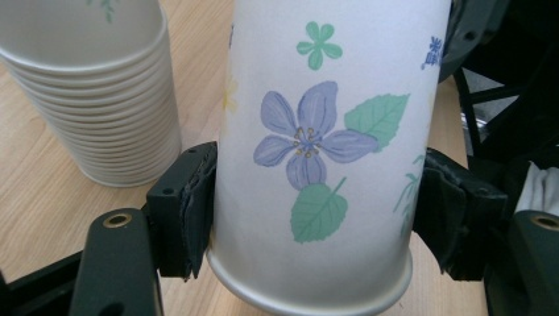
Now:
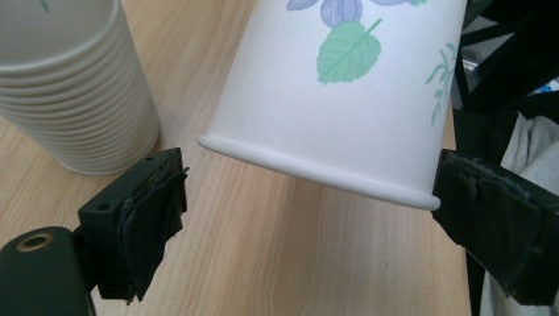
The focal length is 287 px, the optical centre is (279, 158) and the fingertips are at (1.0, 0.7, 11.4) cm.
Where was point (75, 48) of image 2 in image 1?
[123, 58]
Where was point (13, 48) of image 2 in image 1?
[72, 50]
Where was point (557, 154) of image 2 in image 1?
out of view
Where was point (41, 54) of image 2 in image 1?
[93, 59]
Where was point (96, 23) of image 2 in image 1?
[145, 39]
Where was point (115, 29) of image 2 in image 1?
[159, 48]
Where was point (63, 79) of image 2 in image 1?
[105, 85]
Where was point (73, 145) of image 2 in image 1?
[98, 152]
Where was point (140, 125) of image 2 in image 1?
[164, 142]
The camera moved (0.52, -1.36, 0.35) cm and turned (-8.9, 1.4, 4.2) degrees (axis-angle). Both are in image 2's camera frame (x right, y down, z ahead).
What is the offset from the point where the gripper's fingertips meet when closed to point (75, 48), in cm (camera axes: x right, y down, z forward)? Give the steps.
Same point in image 1: (123, 58)
Lens distortion: small
Corrected for the turn = (123, 58) rotated by (8.9, -1.4, -4.2) degrees = (94, 16)
Parallax in y = 16 - 48 = -32 px
Pixels from centre = 16 - 158 = -142 px
Depth = (focal length · move down - pixels from centre · move ahead) / parallax = (287 · (-1.36) - (-142) · 0.35) / (-32) = (-390.32 - (-49.7)) / (-32) = -340.62 / (-32) = 10.6 cm
Right of the camera = (x - centre x) · depth / focal length = (75 - 279) · 10.6 / 287 = -7.5 cm
Down from the camera = (y - centre y) · depth / focal length = (48 - 158) · 10.6 / 287 = -4.1 cm
From the fingertips = (right, down, depth) - fingertips = (-7.5, -4.1, 10.6) - (1.0, 0.7, 11.4) = (-8.5, -4.8, -0.8) cm
Would closing now pinch that exact spot? no
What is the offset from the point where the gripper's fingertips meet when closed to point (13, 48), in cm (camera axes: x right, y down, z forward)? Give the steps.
Same point in image 1: (72, 50)
Lens distortion: small
Corrected for the turn = (72, 50) rotated by (8.9, -1.4, -4.2) degrees = (36, 11)
Parallax in y = 11 - 48 = -37 px
Pixels from centre = 11 - 158 = -147 px
Depth = (focal length · move down - pixels from centre · move ahead) / parallax = (287 · (-1.36) - (-147) · 0.35) / (-37) = (-390.32 - (-51.45)) / (-37) = -338.87 / (-37) = 9.2 cm
Right of the camera = (x - centre x) · depth / focal length = (13 - 279) · 9.2 / 287 = -8.5 cm
Down from the camera = (y - centre y) · depth / focal length = (48 - 158) · 9.2 / 287 = -3.5 cm
From the fingertips = (right, down, depth) - fingertips = (-8.5, -3.5, 9.2) - (1.0, 0.7, 11.4) = (-9.5, -4.2, -2.2) cm
Would closing now pinch that exact spot? no
